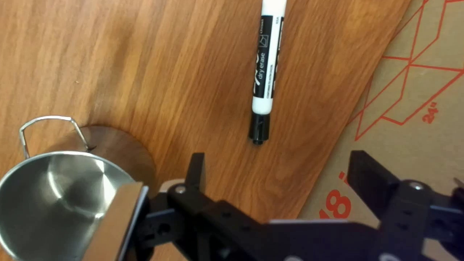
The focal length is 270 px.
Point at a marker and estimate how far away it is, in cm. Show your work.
Pixel: (266, 58)
Edge pixels: (255, 70), (276, 73)
Span in pixels = √((276 - 255)² + (73 - 70)²) = 21 px
Physical span ≈ 1.7 cm
Depth = focal length × physical span / span in pixels = 270 × 1.7 / 21 = 21.9 cm
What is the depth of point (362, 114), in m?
0.245
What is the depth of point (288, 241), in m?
0.077
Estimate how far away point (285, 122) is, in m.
0.243
